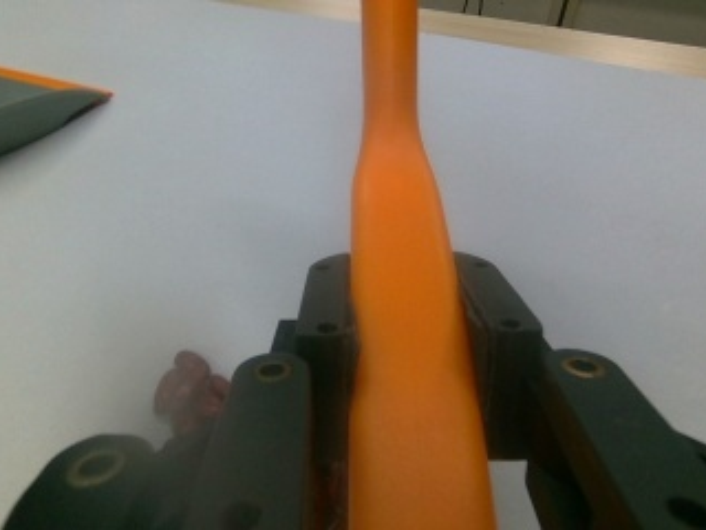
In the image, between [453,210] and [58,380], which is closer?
[58,380]

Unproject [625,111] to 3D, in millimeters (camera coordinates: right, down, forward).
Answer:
(153, -86, 267)

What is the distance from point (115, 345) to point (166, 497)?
13.0cm

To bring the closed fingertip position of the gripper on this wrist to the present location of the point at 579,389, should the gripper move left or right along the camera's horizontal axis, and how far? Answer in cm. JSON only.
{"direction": "right", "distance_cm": 2.1}

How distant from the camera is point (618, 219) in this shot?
20.9cm

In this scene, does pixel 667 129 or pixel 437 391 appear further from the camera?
pixel 667 129

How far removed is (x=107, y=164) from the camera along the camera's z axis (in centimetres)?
24.6

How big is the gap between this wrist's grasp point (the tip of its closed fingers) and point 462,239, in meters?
0.10

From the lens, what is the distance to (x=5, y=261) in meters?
0.20

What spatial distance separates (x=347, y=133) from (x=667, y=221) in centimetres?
15.8

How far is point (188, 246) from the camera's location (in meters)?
0.20

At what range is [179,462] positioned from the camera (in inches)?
2.46

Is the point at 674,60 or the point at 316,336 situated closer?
the point at 316,336

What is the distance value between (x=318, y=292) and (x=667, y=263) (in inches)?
6.57

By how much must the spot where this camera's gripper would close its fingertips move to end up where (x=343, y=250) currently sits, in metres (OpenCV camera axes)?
(-0.013, -0.012, 0.088)

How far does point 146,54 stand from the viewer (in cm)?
33.3

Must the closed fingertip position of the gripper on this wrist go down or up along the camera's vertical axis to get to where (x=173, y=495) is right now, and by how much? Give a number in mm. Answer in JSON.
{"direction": "down", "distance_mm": 22}

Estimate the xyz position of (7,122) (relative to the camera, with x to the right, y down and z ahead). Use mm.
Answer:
(-176, -73, 243)

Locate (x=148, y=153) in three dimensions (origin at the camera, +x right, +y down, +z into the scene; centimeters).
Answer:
(-10.7, -5.9, 25.1)

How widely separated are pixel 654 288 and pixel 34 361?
0.23 m

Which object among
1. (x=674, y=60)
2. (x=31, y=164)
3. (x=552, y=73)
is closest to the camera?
(x=31, y=164)

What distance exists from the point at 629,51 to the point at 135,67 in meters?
0.36

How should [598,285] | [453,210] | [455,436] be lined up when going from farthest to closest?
1. [453,210]
2. [598,285]
3. [455,436]

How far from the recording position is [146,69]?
1.042 ft

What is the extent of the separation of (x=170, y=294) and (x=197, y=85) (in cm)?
17.0

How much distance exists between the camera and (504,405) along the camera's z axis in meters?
0.07

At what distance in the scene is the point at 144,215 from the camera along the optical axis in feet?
0.72
